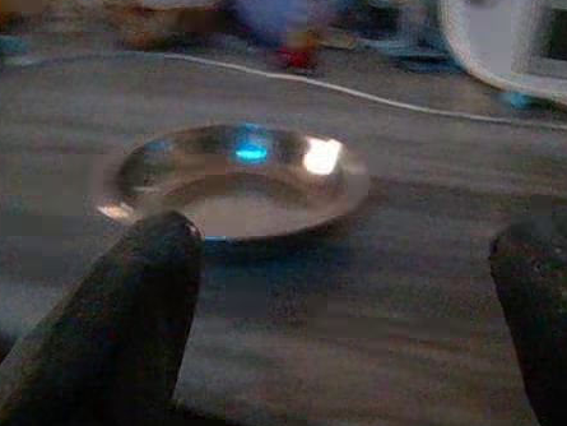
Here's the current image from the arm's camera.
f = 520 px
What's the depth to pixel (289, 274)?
The camera is 230 millimetres from pixel (289, 274).
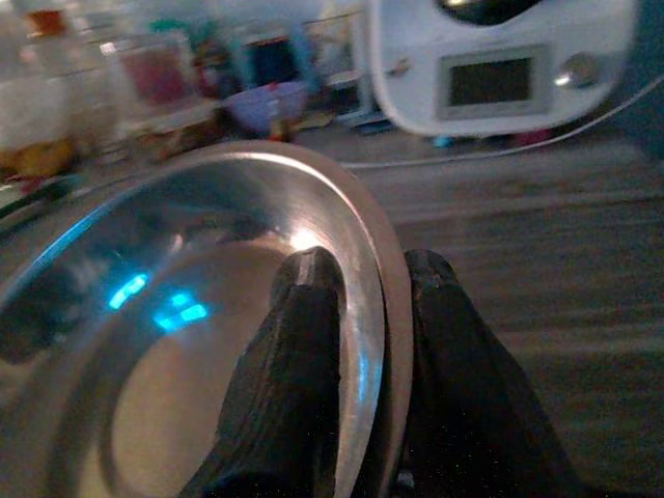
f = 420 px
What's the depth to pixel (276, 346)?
The camera is 65 millimetres from pixel (276, 346).
